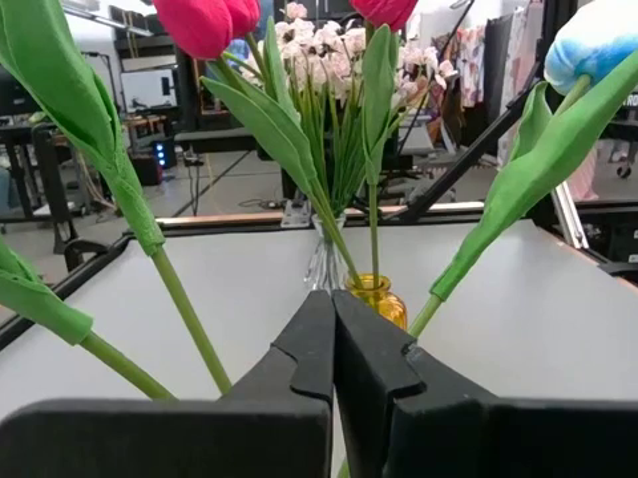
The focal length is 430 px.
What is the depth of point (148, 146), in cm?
542.4
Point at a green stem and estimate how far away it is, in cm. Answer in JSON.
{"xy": [96, 345], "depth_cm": 11.7}
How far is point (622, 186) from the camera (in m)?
3.93
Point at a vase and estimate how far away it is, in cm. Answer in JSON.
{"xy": [327, 264], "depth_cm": 48.5}
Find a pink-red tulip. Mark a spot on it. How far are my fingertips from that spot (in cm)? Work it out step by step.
Where the fingertips would meet: pixel (330, 318), depth ≈ 11.0 cm
Pink-red tulip: pixel (202, 21), depth ≈ 21.8 cm
Forward = object depth − fingertip depth = 21.8 − 11.0 = 10.8 cm
Right of the fingertips ≈ -5.5 cm
Down from the fingertips ≈ -13.2 cm
Straight-line distance = √(forward² + right² + down²) = √(10.8² + (-5.5)² + (-13.2)²) = 17.9 cm
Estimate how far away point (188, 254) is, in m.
0.70
